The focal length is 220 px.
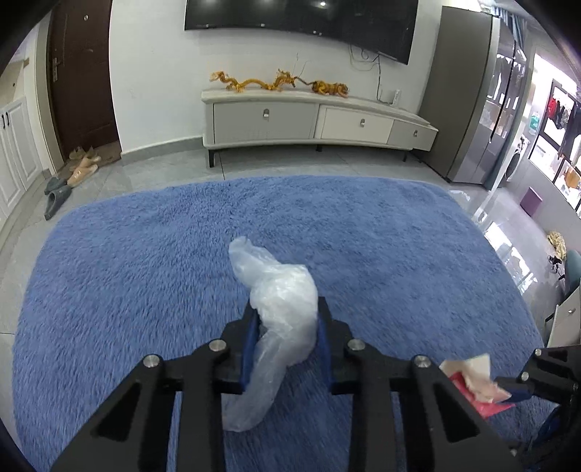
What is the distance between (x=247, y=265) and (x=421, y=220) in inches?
8.00

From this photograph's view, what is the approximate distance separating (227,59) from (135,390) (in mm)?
1431

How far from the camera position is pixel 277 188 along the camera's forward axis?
0.727 feet

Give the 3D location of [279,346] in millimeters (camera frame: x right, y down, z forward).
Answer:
(-3, 48, 96)

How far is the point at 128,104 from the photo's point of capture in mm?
879

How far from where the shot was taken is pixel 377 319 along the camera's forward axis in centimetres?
14.0

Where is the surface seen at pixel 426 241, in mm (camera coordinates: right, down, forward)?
(144, -3, 198)

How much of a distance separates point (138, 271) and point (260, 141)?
1.158 metres

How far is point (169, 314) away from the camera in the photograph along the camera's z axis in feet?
0.414

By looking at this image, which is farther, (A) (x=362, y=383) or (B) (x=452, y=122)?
(B) (x=452, y=122)

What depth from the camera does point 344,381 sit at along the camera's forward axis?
0.065 meters

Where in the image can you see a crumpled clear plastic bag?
[283,301]

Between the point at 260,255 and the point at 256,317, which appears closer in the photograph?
the point at 256,317

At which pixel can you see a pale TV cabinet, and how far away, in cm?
(309, 120), 112.3 cm

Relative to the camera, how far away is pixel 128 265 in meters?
0.145

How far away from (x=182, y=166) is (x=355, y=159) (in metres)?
1.139

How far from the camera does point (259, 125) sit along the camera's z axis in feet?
3.482

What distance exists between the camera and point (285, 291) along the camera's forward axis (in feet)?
0.352

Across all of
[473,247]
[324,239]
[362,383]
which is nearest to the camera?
[362,383]
